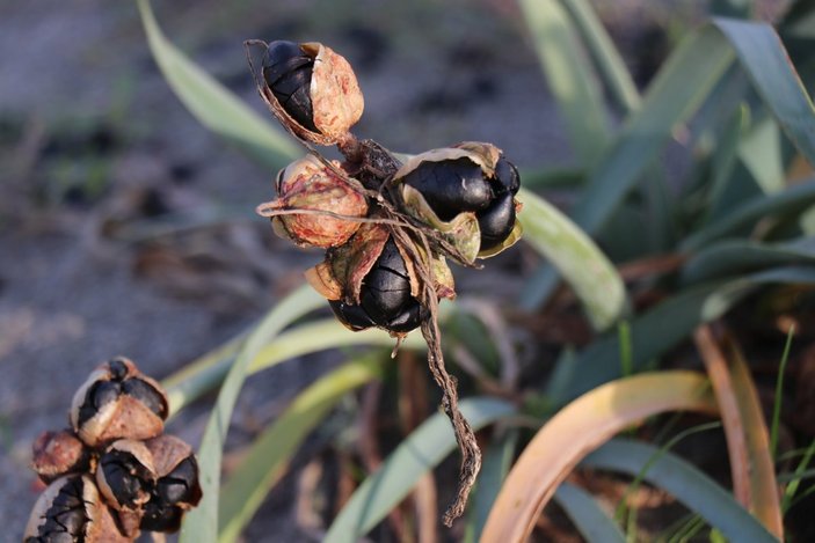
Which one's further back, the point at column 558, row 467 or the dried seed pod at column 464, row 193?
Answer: point at column 558, row 467
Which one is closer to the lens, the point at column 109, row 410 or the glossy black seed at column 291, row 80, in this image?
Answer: glossy black seed at column 291, row 80
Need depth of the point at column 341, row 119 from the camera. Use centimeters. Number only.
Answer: 31.8
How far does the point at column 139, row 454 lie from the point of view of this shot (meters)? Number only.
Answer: 0.350
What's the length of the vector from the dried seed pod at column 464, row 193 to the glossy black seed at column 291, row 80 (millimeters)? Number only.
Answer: 49
